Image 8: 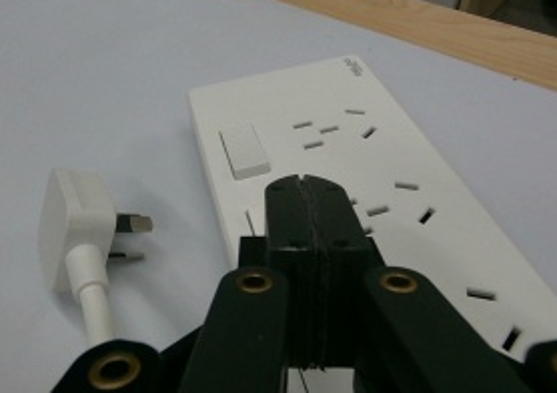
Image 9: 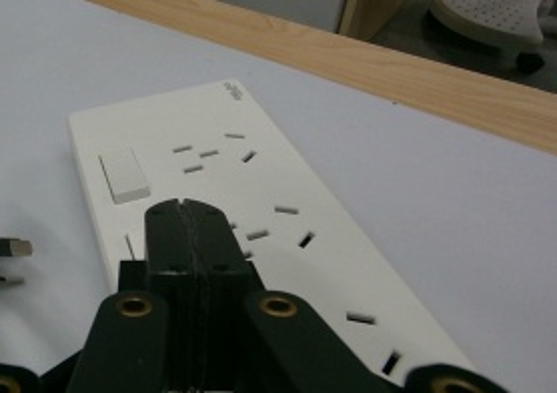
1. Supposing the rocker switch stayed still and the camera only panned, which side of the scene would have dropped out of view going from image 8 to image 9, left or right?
left
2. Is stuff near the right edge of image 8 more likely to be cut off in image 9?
no
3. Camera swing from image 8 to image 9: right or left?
right
